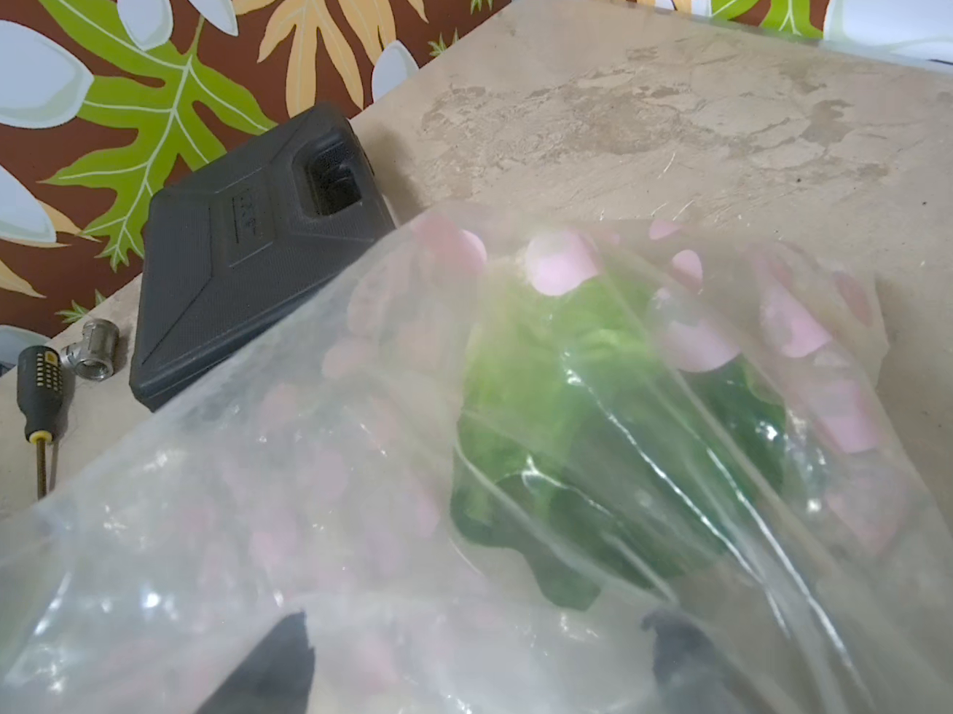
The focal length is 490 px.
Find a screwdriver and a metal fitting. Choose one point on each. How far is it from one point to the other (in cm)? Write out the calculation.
Screwdriver: pixel (40, 381), depth: about 40.2 cm
Metal fitting: pixel (95, 351), depth: about 40.7 cm
Offset in the image plane: about 4.8 cm
Depth offset = 40.7 - 40.2 = 0.5 cm
Distance = sqrt(offset in the image plane^2 + depth offset^2) = sqrt(4.8^2 + 0.5^2) = 4.8 cm
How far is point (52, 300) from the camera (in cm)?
50.1
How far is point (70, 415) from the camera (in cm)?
40.3
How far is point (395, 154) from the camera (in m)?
0.476
